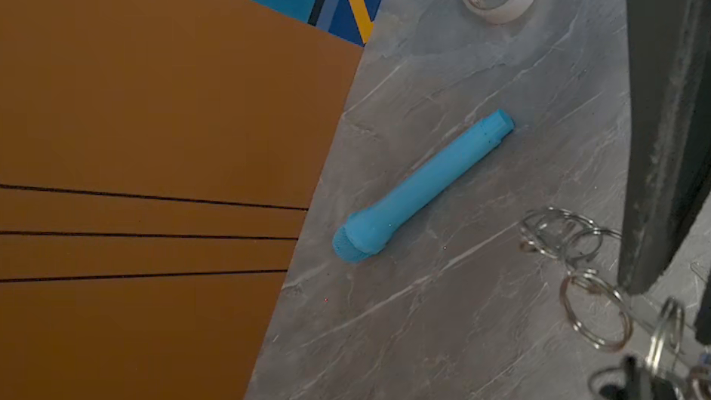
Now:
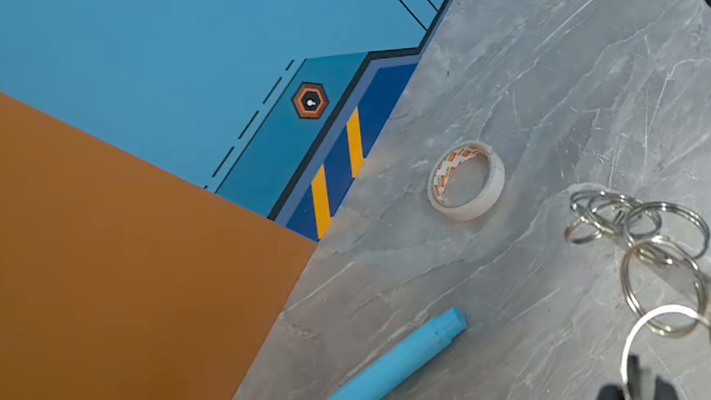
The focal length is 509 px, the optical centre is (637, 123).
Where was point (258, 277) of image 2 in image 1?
[313, 81]
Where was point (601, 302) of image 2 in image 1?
hidden
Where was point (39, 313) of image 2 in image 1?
[119, 116]
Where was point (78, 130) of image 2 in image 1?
out of view
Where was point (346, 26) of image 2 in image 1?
out of view
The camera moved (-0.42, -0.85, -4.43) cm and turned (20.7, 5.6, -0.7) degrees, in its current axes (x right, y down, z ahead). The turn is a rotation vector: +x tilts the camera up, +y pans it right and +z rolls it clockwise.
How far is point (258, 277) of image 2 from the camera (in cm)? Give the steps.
In image 1: (313, 81)
Lens distortion: small, but non-square pixels can throw off triangulation
Depth: about 59.7 cm
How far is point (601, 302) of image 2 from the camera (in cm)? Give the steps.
In image 1: hidden, so can't triangulate
Depth: about 51.4 cm
